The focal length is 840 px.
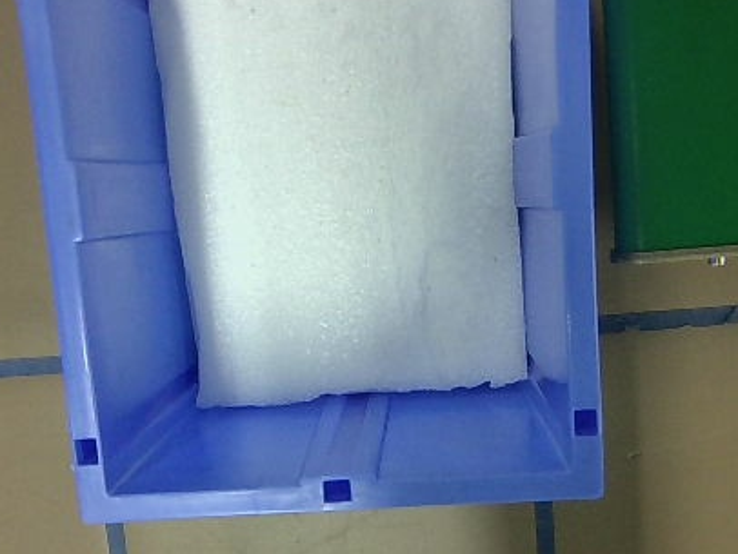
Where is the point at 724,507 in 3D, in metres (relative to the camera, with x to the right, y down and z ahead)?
(0.194, 0.126, 0.452)

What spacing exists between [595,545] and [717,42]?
26.8 cm

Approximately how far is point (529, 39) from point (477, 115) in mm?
49

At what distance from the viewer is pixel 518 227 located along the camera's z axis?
0.41m

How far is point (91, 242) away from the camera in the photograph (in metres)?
0.33

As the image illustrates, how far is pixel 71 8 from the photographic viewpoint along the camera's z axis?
0.33m

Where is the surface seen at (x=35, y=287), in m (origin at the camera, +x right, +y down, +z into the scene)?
(-0.180, 0.006, 0.458)

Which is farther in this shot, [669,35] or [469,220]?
[469,220]

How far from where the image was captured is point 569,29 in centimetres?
29.8

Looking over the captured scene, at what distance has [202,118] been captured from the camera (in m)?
0.41

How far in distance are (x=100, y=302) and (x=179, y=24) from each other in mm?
151

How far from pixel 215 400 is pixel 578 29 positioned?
24.7 centimetres

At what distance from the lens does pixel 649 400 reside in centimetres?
44.8

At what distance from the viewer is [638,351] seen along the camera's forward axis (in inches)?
17.55

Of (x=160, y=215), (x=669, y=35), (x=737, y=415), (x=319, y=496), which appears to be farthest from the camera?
(x=737, y=415)

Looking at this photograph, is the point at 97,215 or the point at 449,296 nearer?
the point at 97,215

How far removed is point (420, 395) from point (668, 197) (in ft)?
0.50

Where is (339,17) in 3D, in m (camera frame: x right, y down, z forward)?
(-0.014, -0.123, 0.404)

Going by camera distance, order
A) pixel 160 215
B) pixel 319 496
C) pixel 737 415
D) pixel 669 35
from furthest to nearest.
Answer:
pixel 737 415 > pixel 160 215 > pixel 669 35 > pixel 319 496

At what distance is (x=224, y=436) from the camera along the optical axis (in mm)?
390

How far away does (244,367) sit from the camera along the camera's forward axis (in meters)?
0.42

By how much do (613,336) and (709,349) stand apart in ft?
0.17
